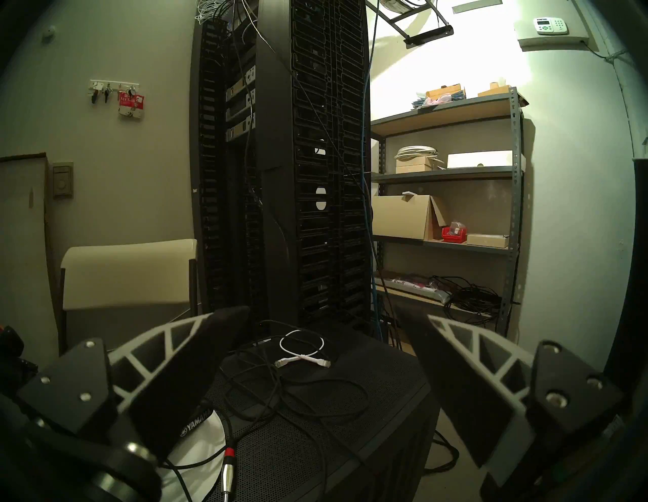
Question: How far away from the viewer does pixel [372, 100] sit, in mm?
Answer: Maybe 1783 mm.

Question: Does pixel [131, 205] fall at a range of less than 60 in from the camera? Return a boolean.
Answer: True

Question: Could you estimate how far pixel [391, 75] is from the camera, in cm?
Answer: Maybe 165.3 cm.

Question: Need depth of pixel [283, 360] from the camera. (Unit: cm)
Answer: Looks like 45.9 cm.

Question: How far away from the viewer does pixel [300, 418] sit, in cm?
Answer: I'd estimate 32.9 cm.

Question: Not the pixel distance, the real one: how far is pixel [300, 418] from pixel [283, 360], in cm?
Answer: Around 14.0 cm, point to point.

